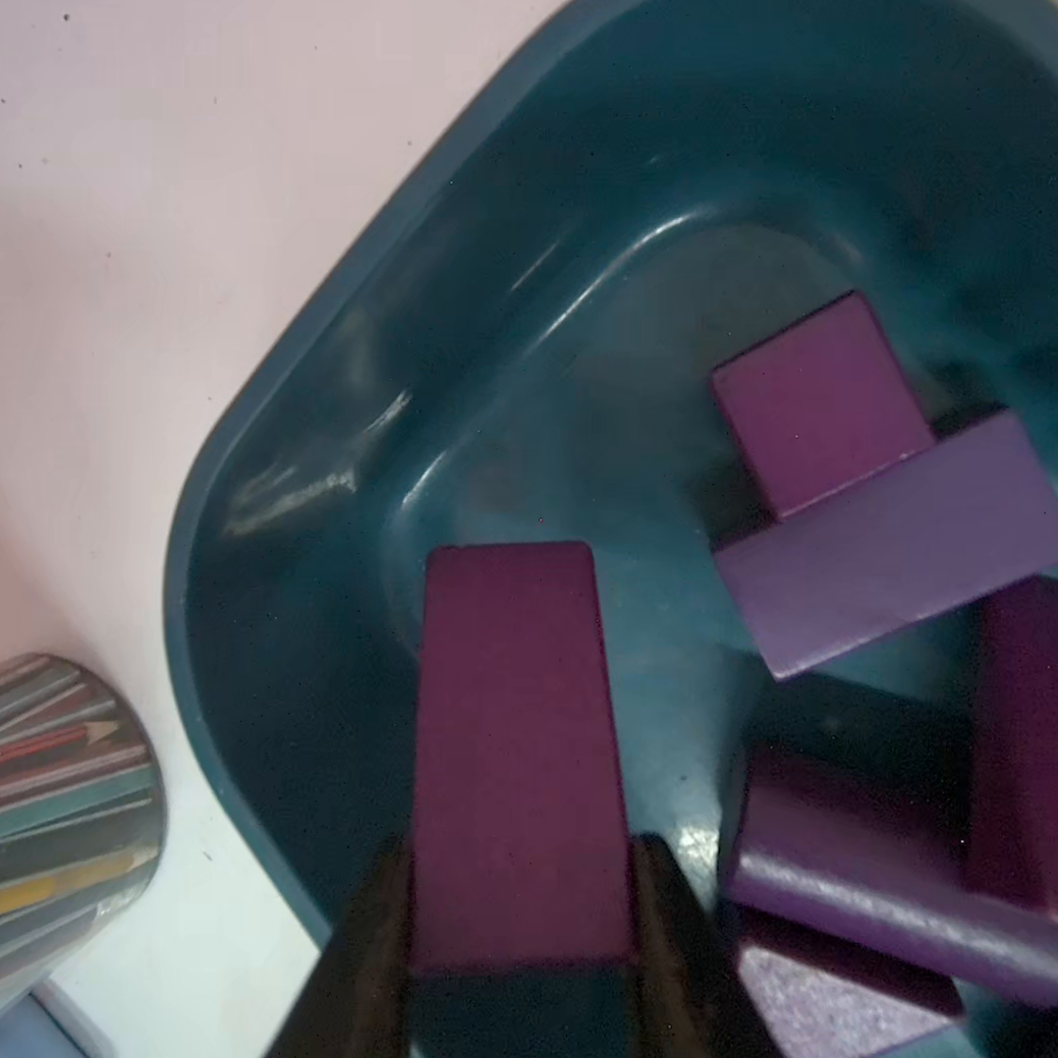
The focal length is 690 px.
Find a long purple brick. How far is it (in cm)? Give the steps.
Pixel: (520, 797)
Edges: (416, 760), (617, 753)
Size in pixels = √((617 - 416)² + (760 - 753)²) = 201 px
True size ≈ 2.8 cm
Distance from the camera = focal length × true size / size in pixels = 690 × 2.8 / 201 = 9.6 cm
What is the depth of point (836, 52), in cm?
10.4
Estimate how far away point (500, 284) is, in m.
0.138
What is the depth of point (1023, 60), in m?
0.083
